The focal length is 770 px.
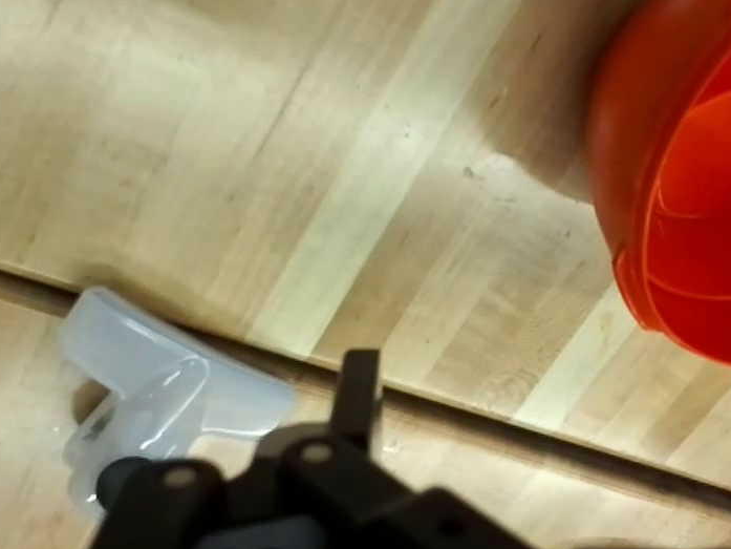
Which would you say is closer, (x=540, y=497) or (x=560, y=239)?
(x=560, y=239)

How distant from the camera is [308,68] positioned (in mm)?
255

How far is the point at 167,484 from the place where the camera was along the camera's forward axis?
4.19 inches

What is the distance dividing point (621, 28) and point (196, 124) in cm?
14.9

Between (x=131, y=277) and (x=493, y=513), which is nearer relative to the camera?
(x=131, y=277)

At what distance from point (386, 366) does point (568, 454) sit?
0.12 meters

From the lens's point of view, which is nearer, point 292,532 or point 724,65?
point 292,532

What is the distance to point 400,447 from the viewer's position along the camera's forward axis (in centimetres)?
34.8

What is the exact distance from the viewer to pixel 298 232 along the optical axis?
0.28 meters

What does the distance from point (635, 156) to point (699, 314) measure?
7.8cm

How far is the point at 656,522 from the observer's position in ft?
1.37

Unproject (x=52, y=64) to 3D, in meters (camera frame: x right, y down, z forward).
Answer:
(-0.091, -0.062, 0.242)

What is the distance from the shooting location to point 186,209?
0.893ft

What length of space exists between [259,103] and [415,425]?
16.1cm

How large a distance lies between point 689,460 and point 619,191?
0.23 m

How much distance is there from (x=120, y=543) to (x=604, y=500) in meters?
0.35

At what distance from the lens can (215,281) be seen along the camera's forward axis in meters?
0.29

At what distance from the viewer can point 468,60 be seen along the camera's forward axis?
0.863 ft

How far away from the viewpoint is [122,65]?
0.804 feet

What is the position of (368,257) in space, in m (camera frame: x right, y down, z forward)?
(0.002, -0.006, 0.295)

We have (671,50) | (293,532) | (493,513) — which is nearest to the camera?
(293,532)

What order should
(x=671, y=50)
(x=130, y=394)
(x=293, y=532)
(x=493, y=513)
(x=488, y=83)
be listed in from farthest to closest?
1. (x=493, y=513)
2. (x=130, y=394)
3. (x=488, y=83)
4. (x=671, y=50)
5. (x=293, y=532)

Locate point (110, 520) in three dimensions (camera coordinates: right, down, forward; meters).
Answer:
(-0.032, 0.031, 0.101)
